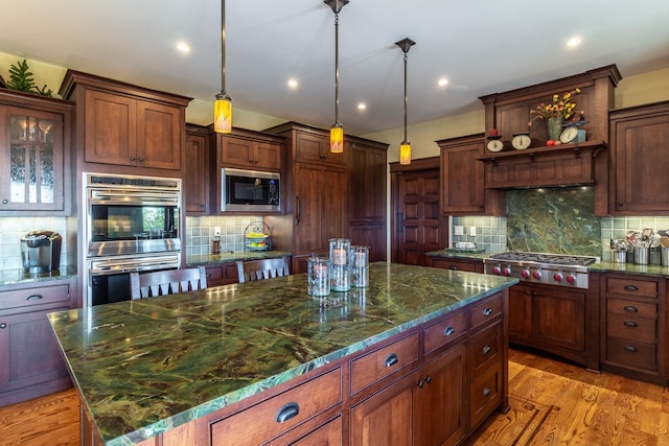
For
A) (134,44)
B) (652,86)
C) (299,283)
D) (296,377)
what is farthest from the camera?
(652,86)

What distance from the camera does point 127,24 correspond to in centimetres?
250

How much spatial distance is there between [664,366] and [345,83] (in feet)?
12.3

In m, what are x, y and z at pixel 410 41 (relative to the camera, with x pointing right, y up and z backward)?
(0.60, 1.44, -2.76)

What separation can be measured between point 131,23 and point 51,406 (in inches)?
113

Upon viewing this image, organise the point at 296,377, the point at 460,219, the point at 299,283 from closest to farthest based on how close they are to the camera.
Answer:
the point at 296,377 → the point at 299,283 → the point at 460,219

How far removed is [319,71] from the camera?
338 centimetres

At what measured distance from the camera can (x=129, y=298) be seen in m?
3.11

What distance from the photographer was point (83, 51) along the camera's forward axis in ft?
9.58

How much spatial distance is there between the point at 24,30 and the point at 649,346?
215 inches

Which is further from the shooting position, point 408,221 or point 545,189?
point 408,221

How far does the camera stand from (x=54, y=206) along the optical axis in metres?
2.97

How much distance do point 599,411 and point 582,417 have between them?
0.19 meters

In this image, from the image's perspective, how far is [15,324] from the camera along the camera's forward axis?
257 centimetres

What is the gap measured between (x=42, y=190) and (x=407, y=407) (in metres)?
3.29

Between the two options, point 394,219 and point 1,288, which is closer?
point 1,288

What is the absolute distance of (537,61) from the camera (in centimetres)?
314

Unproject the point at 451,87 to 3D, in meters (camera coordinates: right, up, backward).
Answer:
(1.26, 1.47, -3.77)

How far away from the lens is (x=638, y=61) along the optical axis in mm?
3135

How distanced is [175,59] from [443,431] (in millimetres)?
3435

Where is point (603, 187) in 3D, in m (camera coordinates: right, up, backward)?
(2.56, 0.34, -3.31)

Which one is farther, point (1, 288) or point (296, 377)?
point (1, 288)

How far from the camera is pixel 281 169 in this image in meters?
4.44
